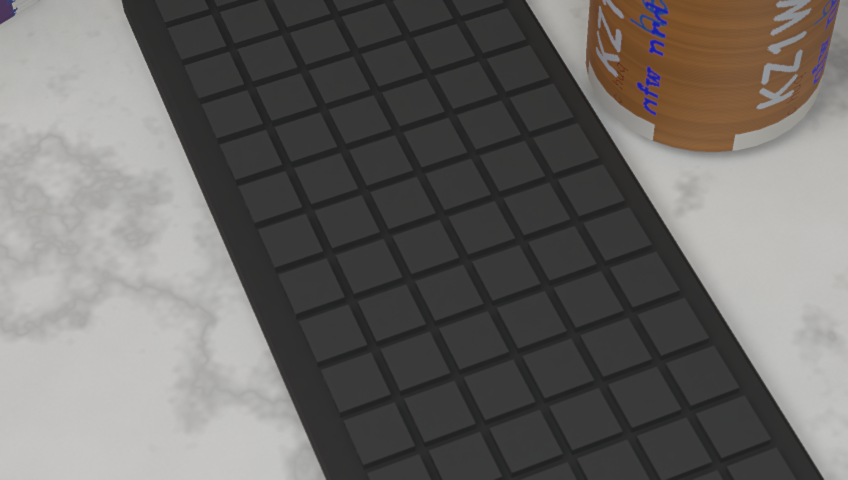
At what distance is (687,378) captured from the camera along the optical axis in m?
0.531

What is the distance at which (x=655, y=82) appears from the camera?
57.9 centimetres

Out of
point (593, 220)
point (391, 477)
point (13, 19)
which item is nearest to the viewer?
point (391, 477)

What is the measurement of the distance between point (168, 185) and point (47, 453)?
4.17 inches

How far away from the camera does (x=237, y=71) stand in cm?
60.9

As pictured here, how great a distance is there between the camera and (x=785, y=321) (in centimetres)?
56.3

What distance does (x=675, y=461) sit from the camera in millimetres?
514

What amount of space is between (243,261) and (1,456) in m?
0.094

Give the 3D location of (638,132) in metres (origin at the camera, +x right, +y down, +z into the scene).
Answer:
(0.072, -0.036, 0.602)

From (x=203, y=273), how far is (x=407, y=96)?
90mm

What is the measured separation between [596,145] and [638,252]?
4.6 centimetres

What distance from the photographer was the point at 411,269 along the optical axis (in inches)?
21.94

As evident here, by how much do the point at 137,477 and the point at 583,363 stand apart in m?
0.136

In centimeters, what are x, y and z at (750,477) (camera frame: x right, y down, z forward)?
(9.2, 6.7, 51.1)

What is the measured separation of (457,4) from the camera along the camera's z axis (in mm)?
625

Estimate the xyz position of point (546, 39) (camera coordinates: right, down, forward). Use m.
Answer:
(0.042, -0.069, 0.618)

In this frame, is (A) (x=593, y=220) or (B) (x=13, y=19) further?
(B) (x=13, y=19)

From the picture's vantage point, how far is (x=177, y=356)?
56.0 cm

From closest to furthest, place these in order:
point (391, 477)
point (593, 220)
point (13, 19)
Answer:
point (391, 477), point (593, 220), point (13, 19)

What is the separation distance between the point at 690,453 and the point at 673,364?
0.030 metres

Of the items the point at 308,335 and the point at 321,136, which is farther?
the point at 321,136

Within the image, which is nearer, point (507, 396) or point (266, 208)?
point (507, 396)

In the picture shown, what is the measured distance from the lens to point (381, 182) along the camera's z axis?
0.579 metres
